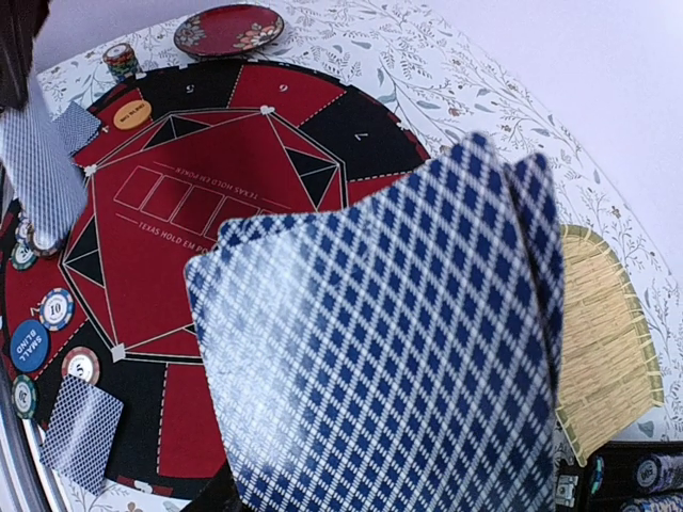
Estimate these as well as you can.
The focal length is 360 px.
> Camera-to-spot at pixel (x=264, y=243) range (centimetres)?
The camera sees the spot at pixel (x=264, y=243) at a depth of 6.3 cm.
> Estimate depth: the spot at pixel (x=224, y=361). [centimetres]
In this image, the depth of the spot at pixel (x=224, y=361) is roughly 6.2 cm.
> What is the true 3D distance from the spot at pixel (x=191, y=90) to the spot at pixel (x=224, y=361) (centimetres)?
distance from the spot at pixel (x=191, y=90) to the spot at pixel (x=224, y=361) is roughly 42.1 cm
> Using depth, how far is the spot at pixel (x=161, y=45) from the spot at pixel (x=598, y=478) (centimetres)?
The estimated distance from the spot at pixel (x=598, y=478) to the spot at pixel (x=161, y=45) is 71.6 cm.
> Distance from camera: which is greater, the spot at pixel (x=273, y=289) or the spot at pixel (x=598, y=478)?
Of the spot at pixel (x=273, y=289) and the spot at pixel (x=598, y=478), the one sitting further away is the spot at pixel (x=598, y=478).
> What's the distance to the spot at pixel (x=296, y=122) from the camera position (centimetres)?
In this image, the depth of the spot at pixel (x=296, y=122) is roughly 37.2 cm.
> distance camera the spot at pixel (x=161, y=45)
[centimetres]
From where the picture was taken, the spot at pixel (x=161, y=45) is about 43.0 cm away.
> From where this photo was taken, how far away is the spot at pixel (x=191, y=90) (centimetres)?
The range from the camera to the spot at pixel (x=191, y=90) is 38.3 cm.
